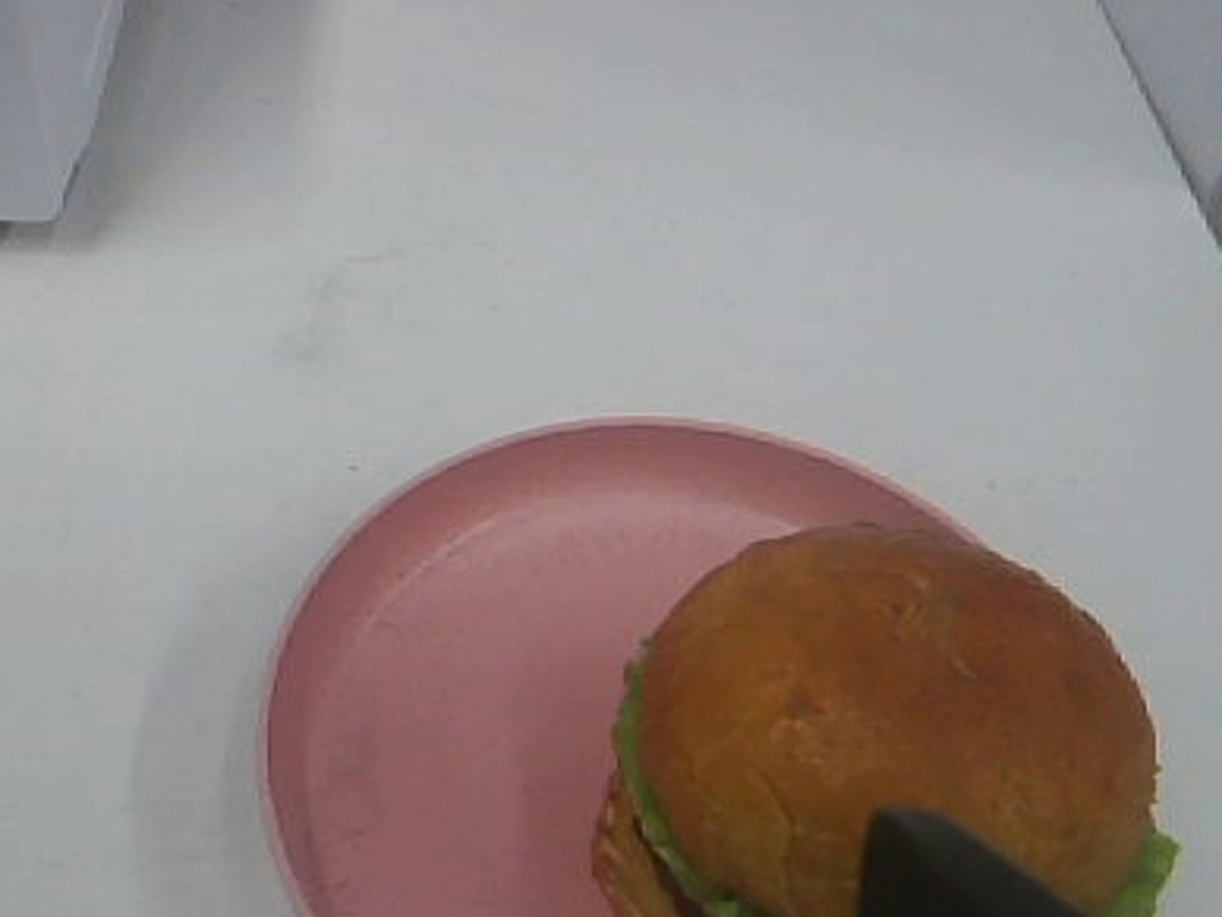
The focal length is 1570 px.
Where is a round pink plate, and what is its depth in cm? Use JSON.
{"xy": [429, 735], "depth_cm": 40.8}
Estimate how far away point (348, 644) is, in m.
0.418
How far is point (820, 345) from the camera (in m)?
0.514
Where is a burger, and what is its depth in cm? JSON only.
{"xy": [873, 720], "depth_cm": 29.9}
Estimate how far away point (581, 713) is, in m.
0.414
